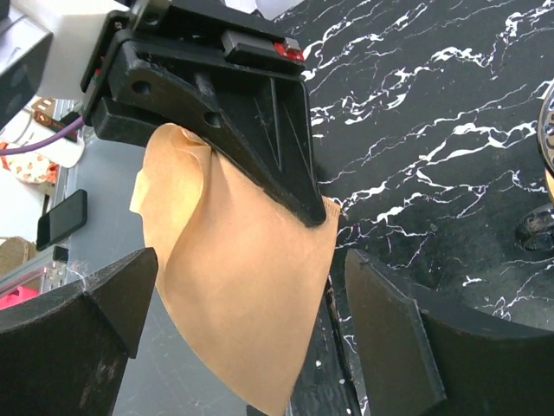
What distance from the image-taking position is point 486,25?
42.8cm

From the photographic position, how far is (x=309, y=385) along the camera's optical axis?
0.39 meters

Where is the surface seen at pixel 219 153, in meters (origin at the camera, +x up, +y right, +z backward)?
(0.026, -0.028, -0.183)

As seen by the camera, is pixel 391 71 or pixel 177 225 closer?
pixel 177 225

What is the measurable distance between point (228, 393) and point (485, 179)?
0.36m

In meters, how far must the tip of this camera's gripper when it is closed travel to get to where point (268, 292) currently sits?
0.04

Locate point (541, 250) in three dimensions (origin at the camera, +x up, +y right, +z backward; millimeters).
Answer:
(-36, 226, -324)

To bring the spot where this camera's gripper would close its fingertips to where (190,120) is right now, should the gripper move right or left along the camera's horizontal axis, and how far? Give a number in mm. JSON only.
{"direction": "left", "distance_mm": 27}

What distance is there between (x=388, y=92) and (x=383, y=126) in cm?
4.9

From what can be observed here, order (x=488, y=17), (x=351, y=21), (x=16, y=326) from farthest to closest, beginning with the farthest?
(x=351, y=21) → (x=488, y=17) → (x=16, y=326)

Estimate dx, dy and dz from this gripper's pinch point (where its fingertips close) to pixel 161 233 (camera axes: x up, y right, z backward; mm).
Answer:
(9, -36, -5)

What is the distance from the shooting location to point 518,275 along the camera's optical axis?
1.068ft

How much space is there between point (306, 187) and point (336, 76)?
1.207 feet

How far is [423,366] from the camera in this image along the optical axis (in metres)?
0.08

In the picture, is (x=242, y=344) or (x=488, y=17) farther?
(x=488, y=17)

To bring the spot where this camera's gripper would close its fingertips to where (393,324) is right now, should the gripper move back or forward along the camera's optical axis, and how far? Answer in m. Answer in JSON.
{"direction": "back", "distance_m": 0.055}

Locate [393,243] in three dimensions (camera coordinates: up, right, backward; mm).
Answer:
(-37, 121, -392)

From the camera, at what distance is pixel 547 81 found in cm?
37.3

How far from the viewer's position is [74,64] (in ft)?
0.53

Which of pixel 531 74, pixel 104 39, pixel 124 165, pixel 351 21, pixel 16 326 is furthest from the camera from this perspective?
pixel 124 165

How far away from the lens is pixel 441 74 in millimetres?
435

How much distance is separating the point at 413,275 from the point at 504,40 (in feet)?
0.90

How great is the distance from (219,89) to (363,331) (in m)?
0.13

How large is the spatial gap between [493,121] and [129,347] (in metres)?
0.40

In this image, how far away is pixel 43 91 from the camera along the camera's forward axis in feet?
0.55

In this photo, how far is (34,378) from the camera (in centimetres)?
6.9

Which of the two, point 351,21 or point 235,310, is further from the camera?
point 351,21
